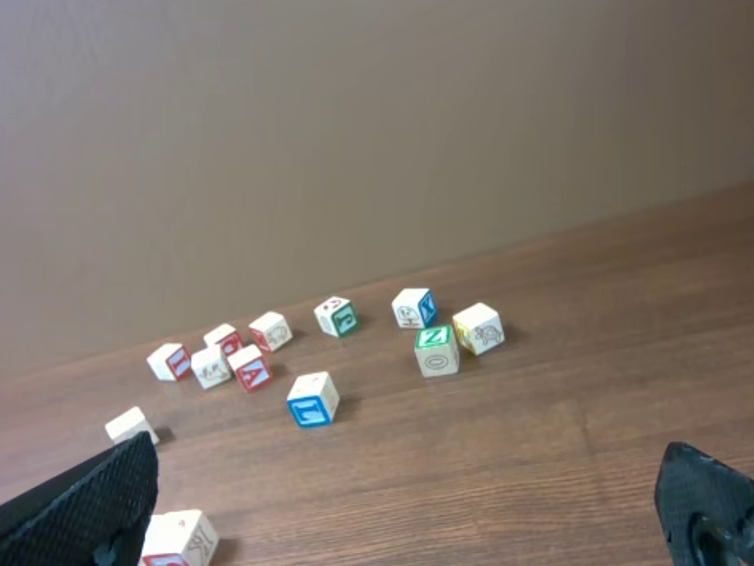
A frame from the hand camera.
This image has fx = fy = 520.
Operator: How much left-right adjustment before the fingers are lined up with the blue-lettered cube at column 311, row 400, in mm?
Robot: 79 millimetres left.
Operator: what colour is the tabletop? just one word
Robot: brown
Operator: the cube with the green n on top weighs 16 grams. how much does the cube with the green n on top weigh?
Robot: it weighs 16 grams.
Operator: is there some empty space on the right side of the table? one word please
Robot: yes
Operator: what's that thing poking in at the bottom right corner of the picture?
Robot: it's one of the gripper's black fingers.
Operator: Along the viewing direction, how far away is the blue-lettered cube at column 311, row 400, in mm?
Robot: 416 millimetres.
